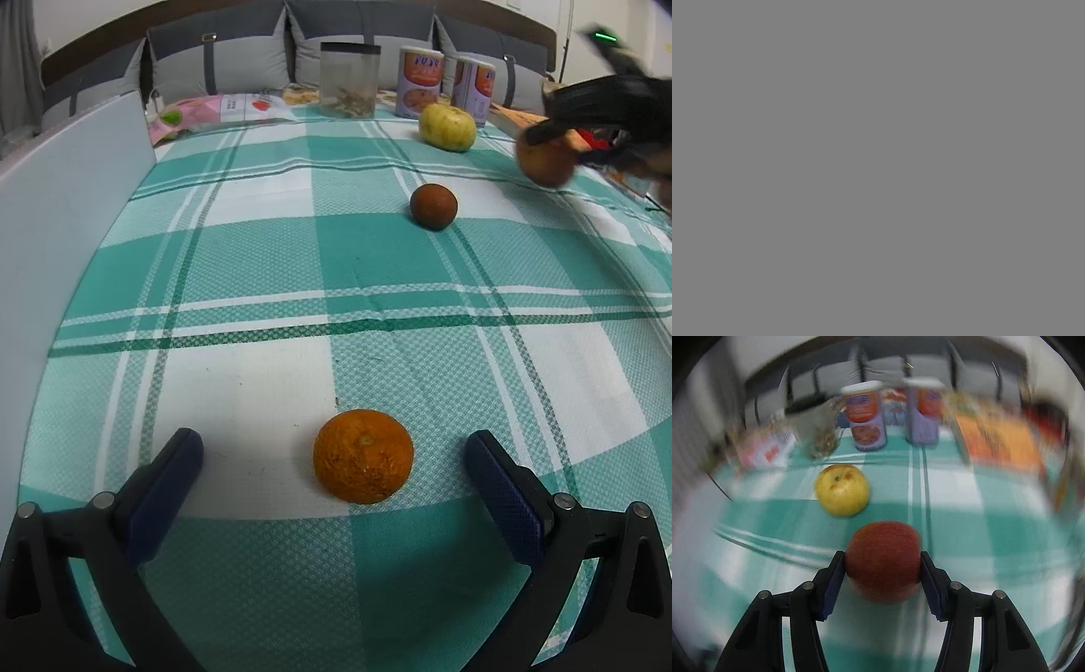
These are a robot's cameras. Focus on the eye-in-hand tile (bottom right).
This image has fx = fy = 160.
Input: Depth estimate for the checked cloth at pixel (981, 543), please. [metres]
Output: Somewhere near 0.151 m.
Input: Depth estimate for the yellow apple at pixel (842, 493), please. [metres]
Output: Somewhere near 0.165 m.
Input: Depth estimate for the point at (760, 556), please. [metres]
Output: Somewhere near 0.178 m.
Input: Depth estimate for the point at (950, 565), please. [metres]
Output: Somewhere near 0.145 m.
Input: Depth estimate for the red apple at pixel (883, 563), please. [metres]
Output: Somewhere near 0.095 m.
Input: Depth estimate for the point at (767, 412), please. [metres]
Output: Somewhere near 0.840 m.
